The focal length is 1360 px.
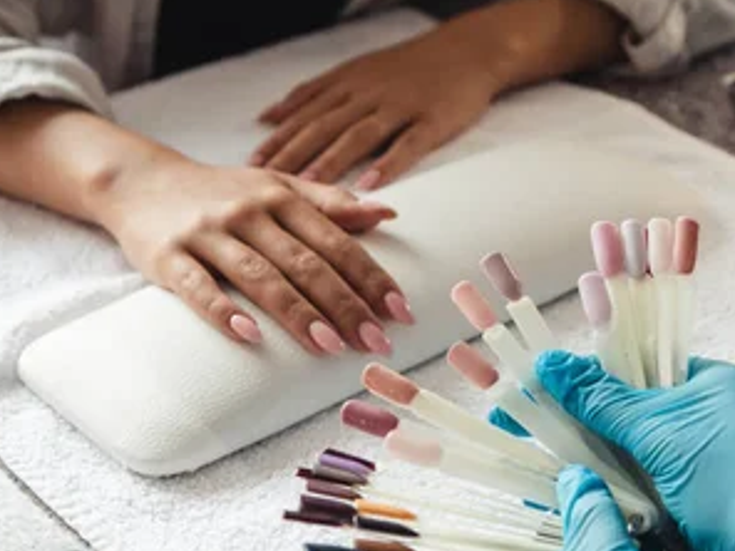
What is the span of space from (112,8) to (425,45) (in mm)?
236

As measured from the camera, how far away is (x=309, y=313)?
0.75m

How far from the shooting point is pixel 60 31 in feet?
3.53

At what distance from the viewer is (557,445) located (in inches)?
24.7

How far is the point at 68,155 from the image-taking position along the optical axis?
2.91ft

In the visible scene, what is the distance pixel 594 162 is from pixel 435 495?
0.31m

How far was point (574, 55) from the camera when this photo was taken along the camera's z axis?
1.08 m

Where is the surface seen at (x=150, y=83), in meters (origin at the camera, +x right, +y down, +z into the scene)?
(-0.17, -0.15, 1.07)

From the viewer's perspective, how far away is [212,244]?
31.1 inches

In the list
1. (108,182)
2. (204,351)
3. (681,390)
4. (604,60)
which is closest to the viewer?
(681,390)

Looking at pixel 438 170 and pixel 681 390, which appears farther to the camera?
pixel 438 170

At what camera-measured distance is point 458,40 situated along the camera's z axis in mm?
1046

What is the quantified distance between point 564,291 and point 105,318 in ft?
0.92

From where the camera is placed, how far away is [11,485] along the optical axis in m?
0.70

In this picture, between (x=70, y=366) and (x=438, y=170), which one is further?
(x=438, y=170)

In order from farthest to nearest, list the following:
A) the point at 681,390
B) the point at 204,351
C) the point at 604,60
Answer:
1. the point at 604,60
2. the point at 204,351
3. the point at 681,390

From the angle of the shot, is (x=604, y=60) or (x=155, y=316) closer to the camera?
(x=155, y=316)

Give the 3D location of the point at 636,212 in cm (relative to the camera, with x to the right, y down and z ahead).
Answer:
(17, -4, 87)

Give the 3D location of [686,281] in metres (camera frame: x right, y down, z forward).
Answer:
(0.15, 0.00, 0.63)

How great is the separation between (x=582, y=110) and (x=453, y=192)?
22 cm

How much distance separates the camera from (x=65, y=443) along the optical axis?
28.5 inches

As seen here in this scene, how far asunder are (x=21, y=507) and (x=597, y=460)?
287mm

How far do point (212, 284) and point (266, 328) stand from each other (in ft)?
0.15
